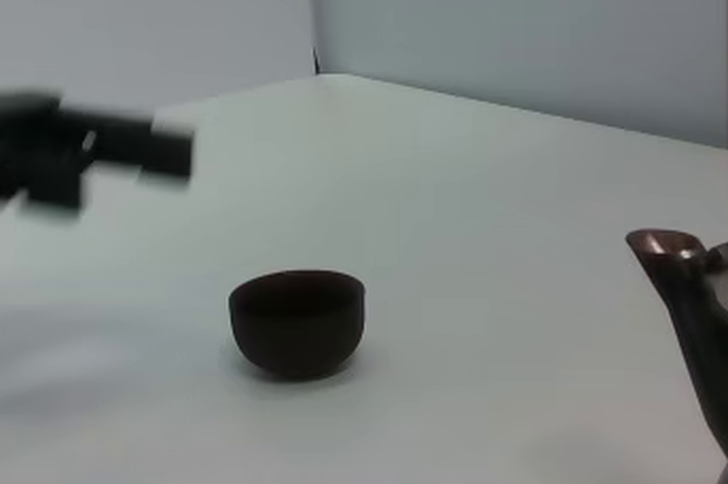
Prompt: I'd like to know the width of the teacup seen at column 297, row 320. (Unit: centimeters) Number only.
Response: 4.8

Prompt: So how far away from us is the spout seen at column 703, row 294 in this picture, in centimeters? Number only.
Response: 29.2

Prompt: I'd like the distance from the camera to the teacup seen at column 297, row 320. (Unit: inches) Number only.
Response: 18.0

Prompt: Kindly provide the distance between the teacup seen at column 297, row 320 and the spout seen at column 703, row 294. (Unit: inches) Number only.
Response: 7.3

